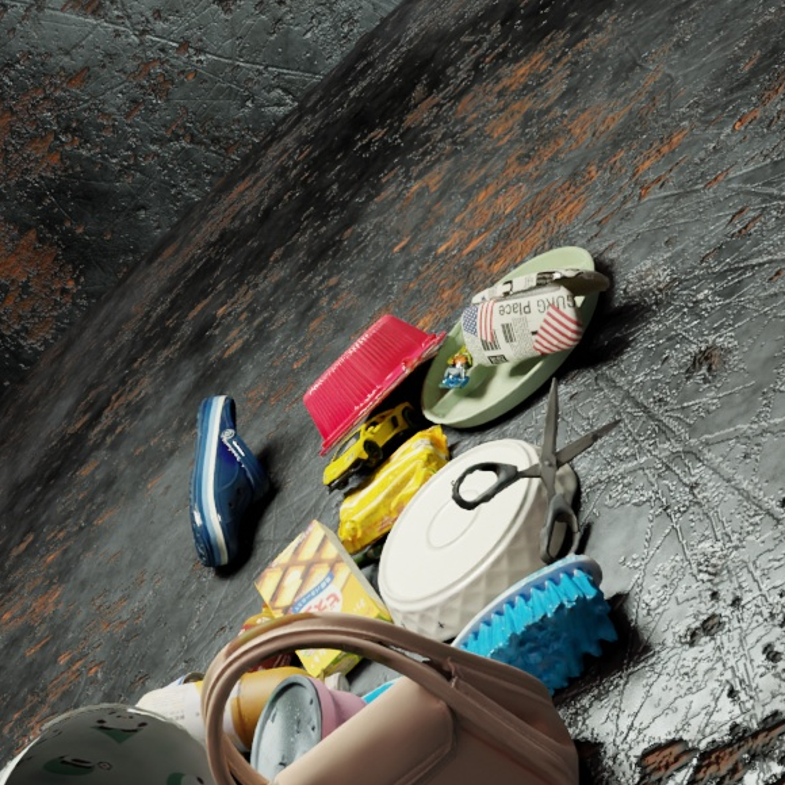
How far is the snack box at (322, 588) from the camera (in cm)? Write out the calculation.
Opposite edges: (284, 548), (360, 659)
Real size ≈ 12.4 cm
Size in the image = √((360 − 284)² + (659 − 548)²) = 135 px
Focal length ≈ 1240 px
Distance from the camera = focal length × real size / size in the image = 1240 × 12.4 / 135 = 113.9 cm
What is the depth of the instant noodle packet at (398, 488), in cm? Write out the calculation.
Opposite edges: (340, 540), (447, 440)
Real size ≈ 14.3 cm
Size in the image = √((447 − 340)² + (540 − 440)²) = 146 px
Distance from the camera = focal length × real size / size in the image = 1240 × 14.3 / 146 = 121.5 cm
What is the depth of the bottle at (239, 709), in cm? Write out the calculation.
Opposite edges: (141, 709), (352, 693)
Real size ≈ 18.4 cm
Size in the image = √((352 − 141)² + (709 − 693)²) = 212 px
Distance from the camera = focal length × real size / size in the image = 1240 × 18.4 / 212 = 107.6 cm
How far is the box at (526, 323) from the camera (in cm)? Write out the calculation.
Opposite edges: (460, 322), (609, 285)
Real size ≈ 14.4 cm
Size in the image = √((609 − 460)² + (322 − 285)²) = 154 px
Distance from the camera = focal length × real size / size in the image = 1240 × 14.4 / 154 = 115.9 cm
